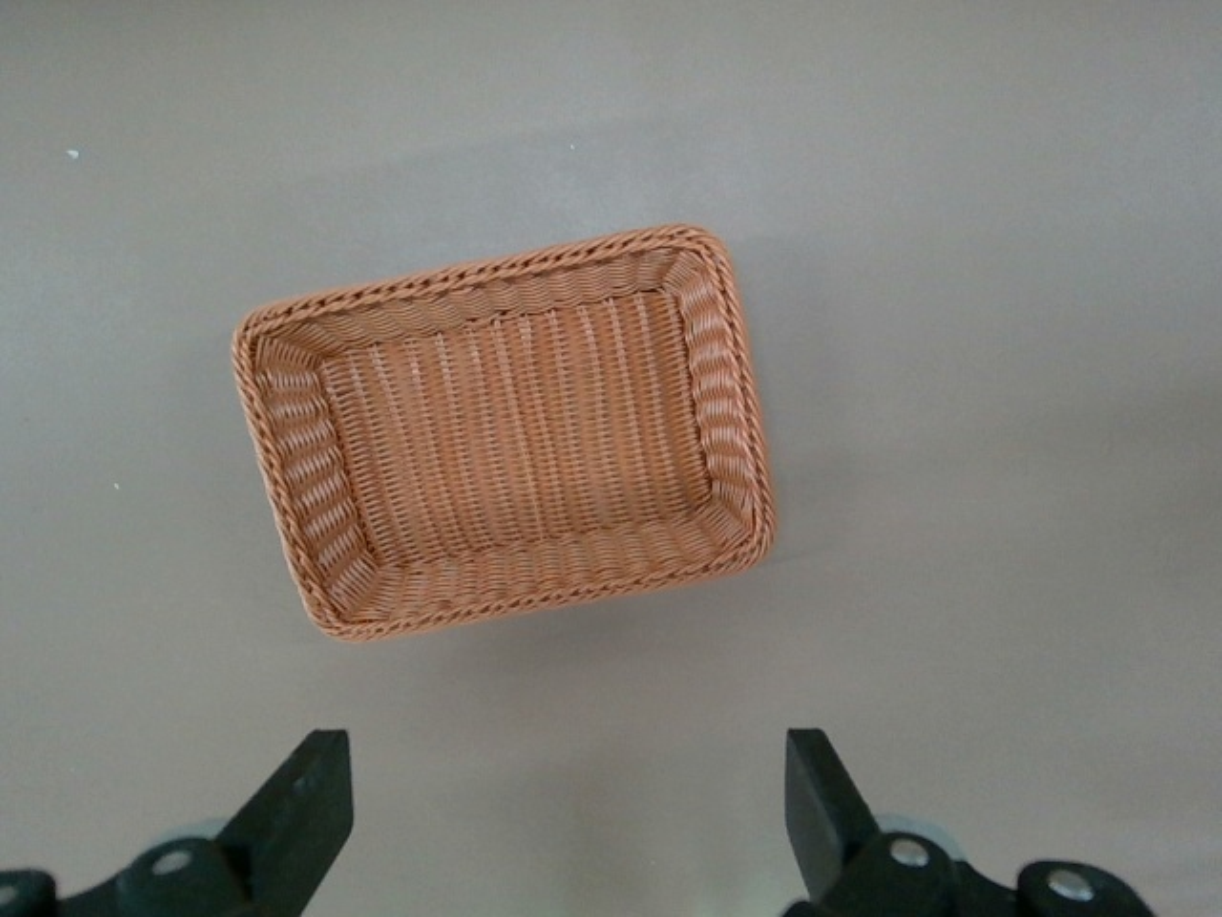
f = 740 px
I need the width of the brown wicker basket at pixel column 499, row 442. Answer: 0.240 m
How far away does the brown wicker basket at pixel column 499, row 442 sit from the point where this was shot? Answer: 0.561 m
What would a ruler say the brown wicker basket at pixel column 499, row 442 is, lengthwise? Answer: 0.342 m
